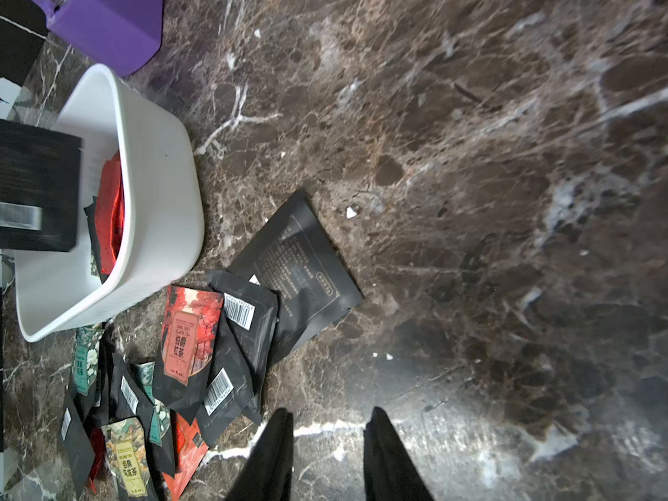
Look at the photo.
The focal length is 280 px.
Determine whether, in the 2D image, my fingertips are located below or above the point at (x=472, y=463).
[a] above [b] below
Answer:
a
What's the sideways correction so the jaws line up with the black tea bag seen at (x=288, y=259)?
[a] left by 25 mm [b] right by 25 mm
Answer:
a
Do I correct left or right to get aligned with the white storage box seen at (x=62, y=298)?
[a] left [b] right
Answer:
a
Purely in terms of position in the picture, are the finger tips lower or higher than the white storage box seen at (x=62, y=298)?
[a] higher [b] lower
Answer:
b
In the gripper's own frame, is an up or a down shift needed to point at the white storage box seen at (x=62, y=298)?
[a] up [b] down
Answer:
b
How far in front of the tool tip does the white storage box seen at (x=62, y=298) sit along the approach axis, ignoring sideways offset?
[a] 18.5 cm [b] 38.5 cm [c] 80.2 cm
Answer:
a
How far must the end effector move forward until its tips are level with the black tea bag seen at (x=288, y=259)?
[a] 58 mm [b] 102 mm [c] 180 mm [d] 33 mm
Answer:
b
